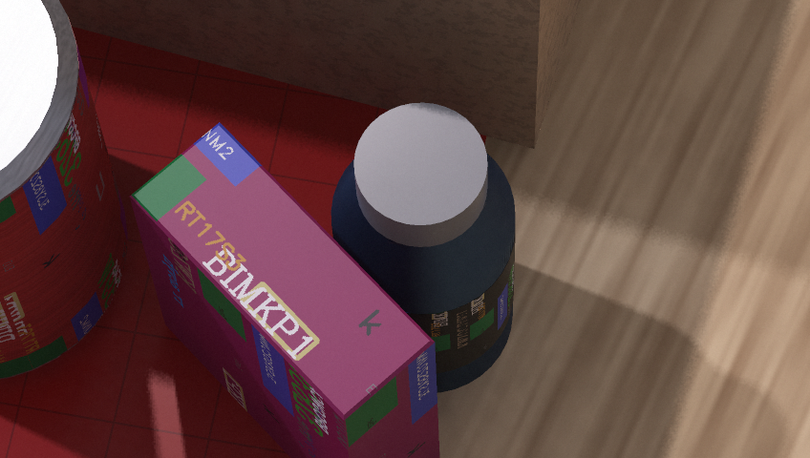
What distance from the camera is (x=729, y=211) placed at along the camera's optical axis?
779mm

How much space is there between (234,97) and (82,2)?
0.153 feet

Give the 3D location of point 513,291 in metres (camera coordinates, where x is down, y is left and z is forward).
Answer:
(0.015, -0.027, 0.750)

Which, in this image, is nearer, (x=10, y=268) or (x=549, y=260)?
(x=10, y=268)

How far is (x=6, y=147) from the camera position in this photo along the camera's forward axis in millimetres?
669

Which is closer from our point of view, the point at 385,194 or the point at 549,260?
the point at 385,194

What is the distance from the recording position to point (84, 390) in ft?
2.51

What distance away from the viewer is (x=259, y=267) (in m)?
0.68

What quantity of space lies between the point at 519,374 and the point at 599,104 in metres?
0.08

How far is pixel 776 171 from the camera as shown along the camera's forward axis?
30.80 inches

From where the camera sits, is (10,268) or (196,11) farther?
(196,11)

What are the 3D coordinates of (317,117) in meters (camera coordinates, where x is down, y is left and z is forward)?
(-0.029, 0.023, 0.791)

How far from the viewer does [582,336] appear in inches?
30.18

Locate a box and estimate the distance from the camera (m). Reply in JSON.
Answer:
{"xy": [284, 310], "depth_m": 0.679}

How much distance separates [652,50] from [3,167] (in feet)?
0.67

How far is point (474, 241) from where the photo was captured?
2.275 feet

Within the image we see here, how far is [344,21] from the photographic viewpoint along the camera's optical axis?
2.458 ft

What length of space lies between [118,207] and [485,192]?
0.370 ft
